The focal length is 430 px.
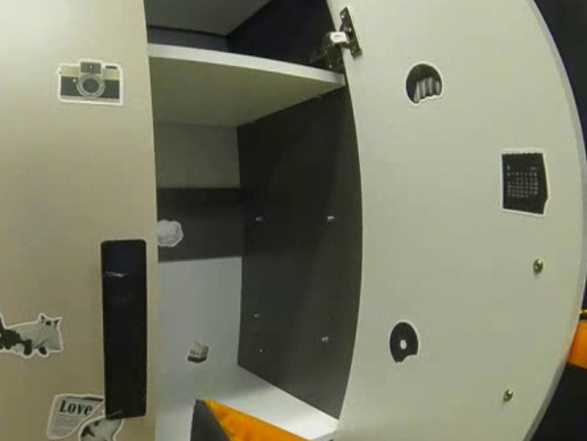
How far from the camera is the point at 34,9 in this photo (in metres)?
0.22

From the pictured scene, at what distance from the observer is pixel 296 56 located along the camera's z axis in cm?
46.5

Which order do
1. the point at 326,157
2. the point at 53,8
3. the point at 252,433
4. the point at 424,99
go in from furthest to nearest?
1. the point at 326,157
2. the point at 424,99
3. the point at 53,8
4. the point at 252,433

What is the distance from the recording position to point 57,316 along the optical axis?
0.24m

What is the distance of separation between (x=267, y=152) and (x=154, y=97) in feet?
0.60

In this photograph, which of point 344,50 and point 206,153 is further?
point 206,153

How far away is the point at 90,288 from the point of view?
25.0 cm

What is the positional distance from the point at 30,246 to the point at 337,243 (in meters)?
0.31

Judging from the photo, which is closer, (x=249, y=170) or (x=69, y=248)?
(x=69, y=248)

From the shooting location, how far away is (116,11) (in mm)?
260

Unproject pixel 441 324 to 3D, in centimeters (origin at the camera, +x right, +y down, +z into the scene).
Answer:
(13.2, 9.0, 33.1)

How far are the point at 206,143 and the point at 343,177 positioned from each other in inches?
8.86

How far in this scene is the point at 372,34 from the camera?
14.42 inches

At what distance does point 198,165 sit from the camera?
55.9 centimetres

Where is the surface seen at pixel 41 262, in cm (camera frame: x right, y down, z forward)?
(-15.6, 3.1, 22.9)

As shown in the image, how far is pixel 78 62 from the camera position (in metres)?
0.24

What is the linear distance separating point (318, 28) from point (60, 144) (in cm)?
32.1

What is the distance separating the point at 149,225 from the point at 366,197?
0.714 feet

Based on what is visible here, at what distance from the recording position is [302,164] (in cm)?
49.0

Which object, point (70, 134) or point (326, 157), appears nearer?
point (70, 134)

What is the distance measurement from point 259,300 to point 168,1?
0.45 meters

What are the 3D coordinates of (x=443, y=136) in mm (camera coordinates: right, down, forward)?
(130, -72, 327)

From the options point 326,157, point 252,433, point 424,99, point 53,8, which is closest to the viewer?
point 252,433
